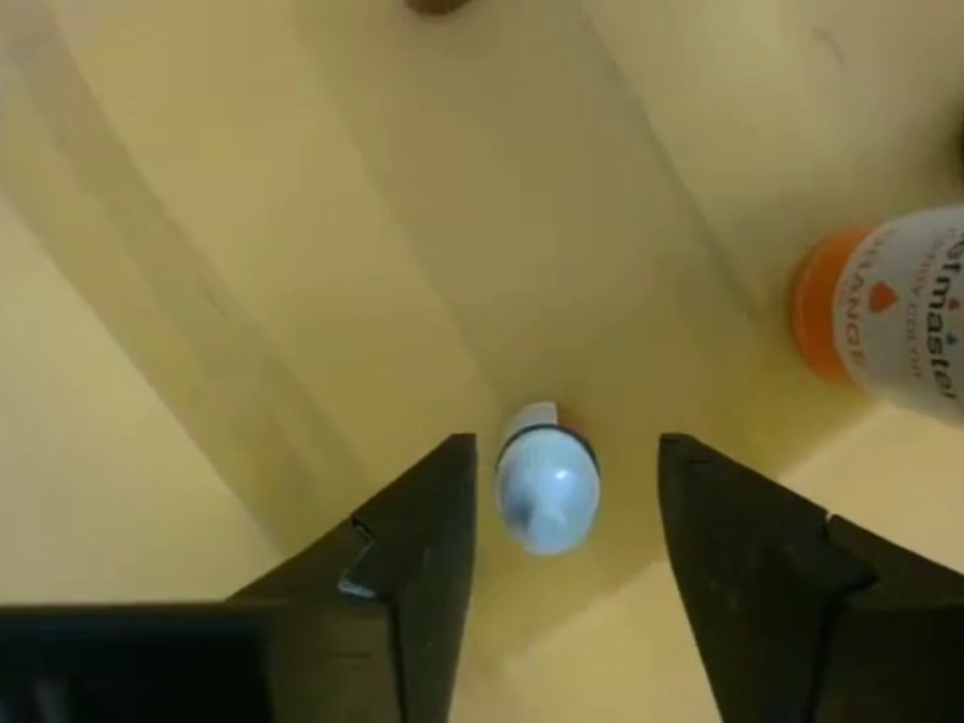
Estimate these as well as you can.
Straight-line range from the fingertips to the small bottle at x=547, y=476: 1.1cm.
